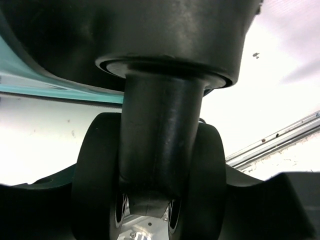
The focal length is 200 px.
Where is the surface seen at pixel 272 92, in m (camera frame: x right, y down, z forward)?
(0.159, -0.044, 0.278)

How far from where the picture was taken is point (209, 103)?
28.6 cm

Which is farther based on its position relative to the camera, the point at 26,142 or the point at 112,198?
the point at 26,142

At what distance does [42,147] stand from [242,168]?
1.040 ft

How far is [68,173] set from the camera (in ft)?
0.265

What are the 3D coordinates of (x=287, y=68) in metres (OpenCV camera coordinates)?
(0.178, -0.076, 0.272)

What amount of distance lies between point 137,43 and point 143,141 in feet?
0.096

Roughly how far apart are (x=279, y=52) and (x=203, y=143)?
0.873 ft

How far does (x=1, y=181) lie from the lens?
1.075 ft

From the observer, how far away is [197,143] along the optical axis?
0.075 metres

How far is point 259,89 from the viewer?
27.9 centimetres

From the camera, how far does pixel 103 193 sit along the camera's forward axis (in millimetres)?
66

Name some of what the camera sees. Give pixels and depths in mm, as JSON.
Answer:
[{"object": "black caster wheel", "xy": [95, 170], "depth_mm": 68}]

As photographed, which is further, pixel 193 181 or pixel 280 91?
pixel 280 91

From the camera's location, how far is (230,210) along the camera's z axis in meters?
0.061

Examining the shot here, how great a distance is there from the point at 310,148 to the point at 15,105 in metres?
0.454

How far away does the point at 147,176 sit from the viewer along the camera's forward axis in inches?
2.55
